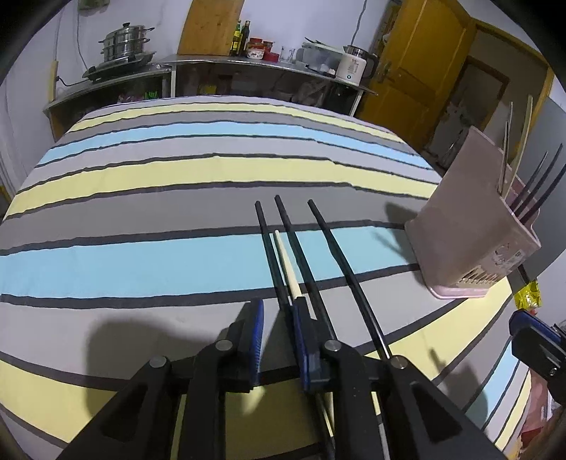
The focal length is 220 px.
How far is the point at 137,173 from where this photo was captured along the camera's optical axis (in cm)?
17.2

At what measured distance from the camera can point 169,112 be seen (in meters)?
0.27

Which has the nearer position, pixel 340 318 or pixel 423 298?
pixel 340 318

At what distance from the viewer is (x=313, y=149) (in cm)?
26.1

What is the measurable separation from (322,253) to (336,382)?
110mm

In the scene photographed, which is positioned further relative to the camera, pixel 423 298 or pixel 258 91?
pixel 258 91

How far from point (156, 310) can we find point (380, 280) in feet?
0.53

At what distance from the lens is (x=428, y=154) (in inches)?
103.00

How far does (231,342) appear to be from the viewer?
7.9 centimetres

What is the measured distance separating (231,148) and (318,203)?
0.12 m

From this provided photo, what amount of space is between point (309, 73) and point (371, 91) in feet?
1.36

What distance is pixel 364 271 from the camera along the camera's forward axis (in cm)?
16.1

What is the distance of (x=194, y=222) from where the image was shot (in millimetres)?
154

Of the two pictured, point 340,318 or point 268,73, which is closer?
point 340,318

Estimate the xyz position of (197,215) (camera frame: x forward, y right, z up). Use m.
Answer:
(0.158, -0.064, 0.025)

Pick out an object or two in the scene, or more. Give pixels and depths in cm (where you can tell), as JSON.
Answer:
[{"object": "basket", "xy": [474, 226]}, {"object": "striped tablecloth", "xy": [142, 262], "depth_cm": 12.5}, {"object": "yellow door", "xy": [417, 60]}, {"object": "counter", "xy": [200, 59]}]

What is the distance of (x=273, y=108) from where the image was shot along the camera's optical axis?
0.34m

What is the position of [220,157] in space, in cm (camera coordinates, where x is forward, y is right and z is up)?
(20.8, -6.2, 9.3)
